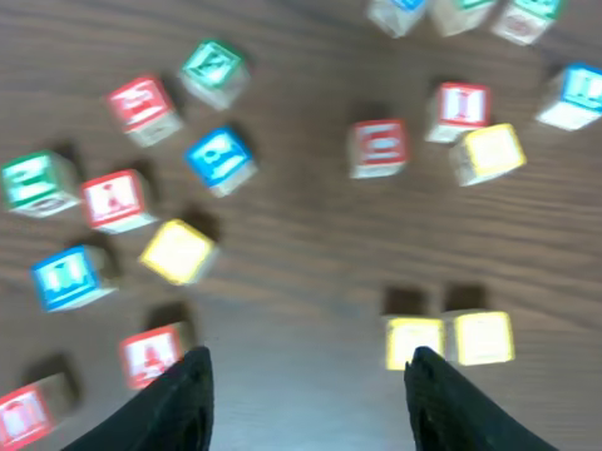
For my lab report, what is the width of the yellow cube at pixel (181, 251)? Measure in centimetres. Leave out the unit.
3.5

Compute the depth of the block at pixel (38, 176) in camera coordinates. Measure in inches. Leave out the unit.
9.9

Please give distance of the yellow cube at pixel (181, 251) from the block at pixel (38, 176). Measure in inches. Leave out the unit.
4.0

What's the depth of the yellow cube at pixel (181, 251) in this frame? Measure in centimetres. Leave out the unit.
24.9

